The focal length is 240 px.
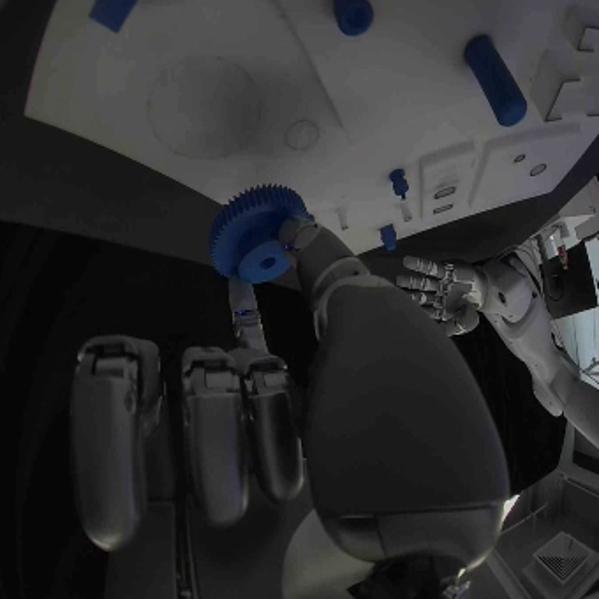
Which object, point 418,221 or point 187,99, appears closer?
point 187,99

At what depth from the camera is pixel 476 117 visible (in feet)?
0.42

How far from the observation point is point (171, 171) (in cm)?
14.3

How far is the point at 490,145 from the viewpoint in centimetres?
15.3

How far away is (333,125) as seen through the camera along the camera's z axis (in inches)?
5.48

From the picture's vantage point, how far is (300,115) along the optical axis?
0.421 feet

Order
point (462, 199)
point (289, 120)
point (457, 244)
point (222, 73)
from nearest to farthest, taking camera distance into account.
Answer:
point (222, 73) < point (289, 120) < point (462, 199) < point (457, 244)

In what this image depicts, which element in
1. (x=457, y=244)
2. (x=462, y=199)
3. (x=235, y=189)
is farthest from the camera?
(x=457, y=244)

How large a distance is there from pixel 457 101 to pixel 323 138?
0.09 m

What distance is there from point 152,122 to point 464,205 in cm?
32.1

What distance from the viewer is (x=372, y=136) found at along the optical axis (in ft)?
0.48

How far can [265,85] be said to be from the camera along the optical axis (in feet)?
0.35

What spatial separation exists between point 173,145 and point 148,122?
0.85 inches

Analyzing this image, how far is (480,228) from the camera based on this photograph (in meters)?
0.34

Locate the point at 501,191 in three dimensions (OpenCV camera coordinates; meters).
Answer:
(0.247, -0.114, 0.221)

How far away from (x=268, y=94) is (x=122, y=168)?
0.332 ft

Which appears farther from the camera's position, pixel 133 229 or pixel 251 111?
pixel 133 229

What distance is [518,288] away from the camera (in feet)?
0.97

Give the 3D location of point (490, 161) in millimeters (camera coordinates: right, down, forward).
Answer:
(177, -108, 167)

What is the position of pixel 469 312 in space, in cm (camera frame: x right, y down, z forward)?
(28.5, 1.3, 33.9)

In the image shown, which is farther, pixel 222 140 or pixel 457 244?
pixel 457 244

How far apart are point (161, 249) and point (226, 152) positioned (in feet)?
0.45
